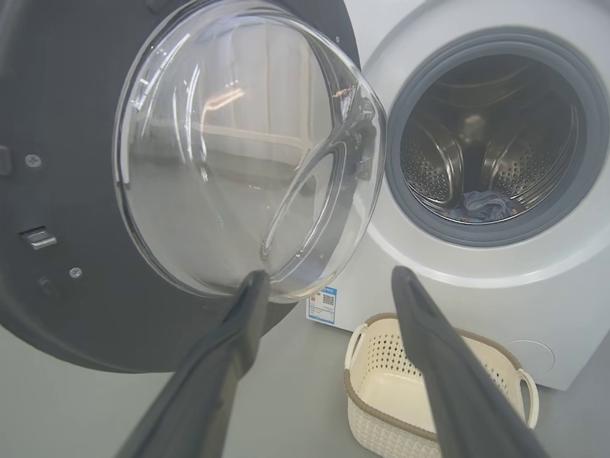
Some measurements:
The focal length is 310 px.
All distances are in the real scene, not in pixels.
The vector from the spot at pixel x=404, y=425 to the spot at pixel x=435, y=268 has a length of 11 in.
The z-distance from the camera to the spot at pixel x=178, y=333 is 11 in.
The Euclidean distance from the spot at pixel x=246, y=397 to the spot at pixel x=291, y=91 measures 21 in.
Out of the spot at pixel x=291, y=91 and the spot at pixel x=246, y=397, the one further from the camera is the spot at pixel x=246, y=397.
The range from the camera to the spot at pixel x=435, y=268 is 22 in.
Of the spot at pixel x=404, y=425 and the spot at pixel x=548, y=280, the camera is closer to the spot at pixel x=404, y=425.
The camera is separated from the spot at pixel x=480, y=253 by 21 in.
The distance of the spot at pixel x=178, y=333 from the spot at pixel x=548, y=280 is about 22 in.
